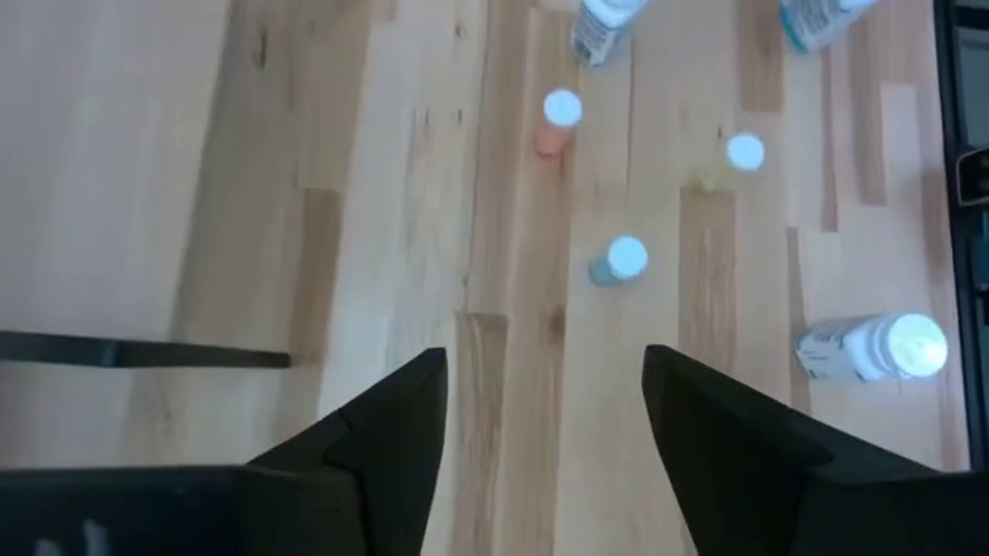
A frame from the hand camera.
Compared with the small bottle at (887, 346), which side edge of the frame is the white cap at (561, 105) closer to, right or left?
left
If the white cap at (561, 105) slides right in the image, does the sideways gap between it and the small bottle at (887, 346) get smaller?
yes
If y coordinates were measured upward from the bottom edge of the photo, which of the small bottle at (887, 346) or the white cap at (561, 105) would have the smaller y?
the small bottle
